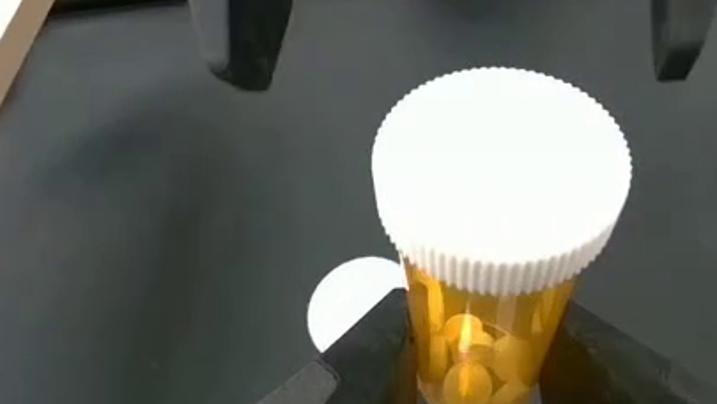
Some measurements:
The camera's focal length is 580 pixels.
Which one is more distant from the lens: the point at (400, 34) or the point at (2, 357)?
point at (400, 34)
Okay, the point at (165, 126) versus the point at (413, 167): which one's closer to the camera?
point at (413, 167)
Give the range difference of the point at (229, 100) relative to the point at (663, 116). I need it in m. Digits only.
0.089
